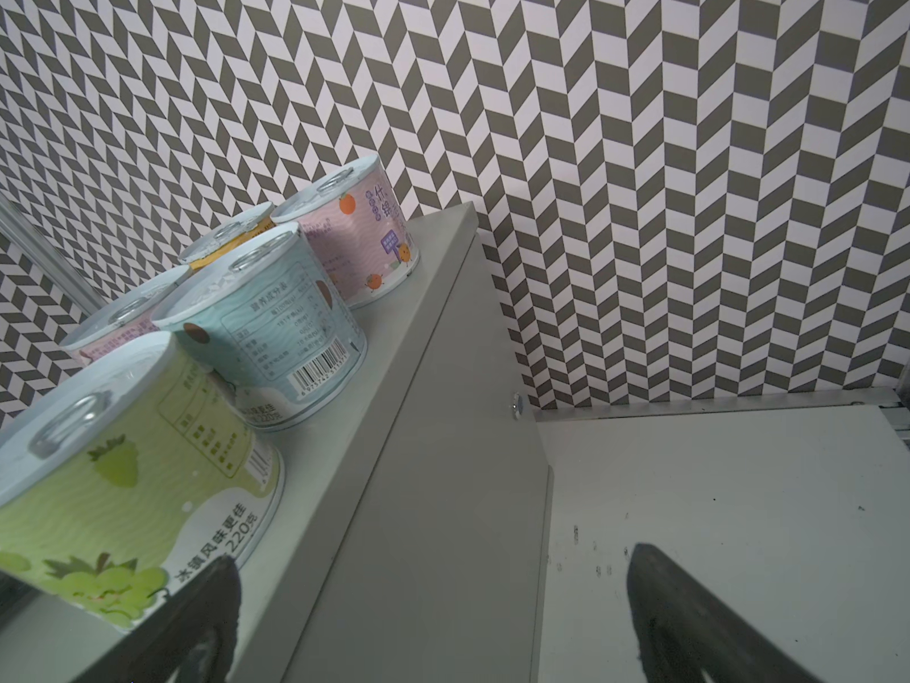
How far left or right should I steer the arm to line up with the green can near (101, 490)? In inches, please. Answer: left 3.0 in
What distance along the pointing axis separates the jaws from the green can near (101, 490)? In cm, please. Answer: 1.1 cm
